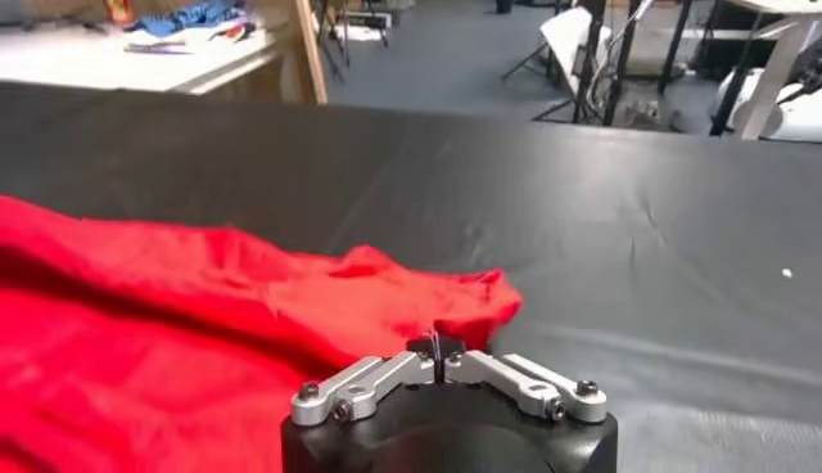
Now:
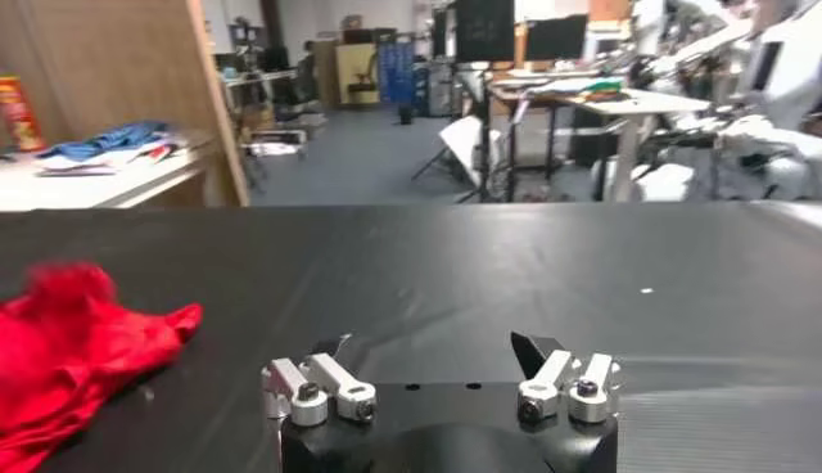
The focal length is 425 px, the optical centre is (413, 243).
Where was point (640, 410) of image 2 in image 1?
[747, 438]
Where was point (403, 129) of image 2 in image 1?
[499, 18]
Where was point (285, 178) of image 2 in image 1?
[367, 67]
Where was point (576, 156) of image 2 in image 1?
[702, 65]
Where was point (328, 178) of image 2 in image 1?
[411, 70]
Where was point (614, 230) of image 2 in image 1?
[750, 180]
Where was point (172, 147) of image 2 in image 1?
[248, 27]
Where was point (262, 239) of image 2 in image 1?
[324, 144]
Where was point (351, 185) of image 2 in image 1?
[434, 81]
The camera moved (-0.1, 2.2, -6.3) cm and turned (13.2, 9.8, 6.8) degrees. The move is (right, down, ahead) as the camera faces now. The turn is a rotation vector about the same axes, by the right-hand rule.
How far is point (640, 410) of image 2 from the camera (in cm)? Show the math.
In image 1: (747, 438)
Lens distortion: small
Corrected for the turn = (747, 438) rotated by (-13.2, -9.8, -6.8) degrees = (700, 499)
Shift in y = 499 - 410 = 89 px
Pixels from centre = 499 - 243 = 256 px
Depth = (focal length · move down - pixels from centre · move ahead) / shift = (425 · 2.2 - 256 · (-6.3)) / 89 = (935 - (-1612.8)) / 89 = 2547.8 / 89 = 28.6 cm
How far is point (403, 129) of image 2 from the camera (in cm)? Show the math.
In image 1: (499, 18)
Lens distortion: small
Corrected for the turn = (499, 18) rotated by (-13.2, -9.8, -6.8) degrees = (402, 130)
Shift in x = 402 - 403 = -1 px, too small to triangulate
Estimated depth ≈ 533.1 cm
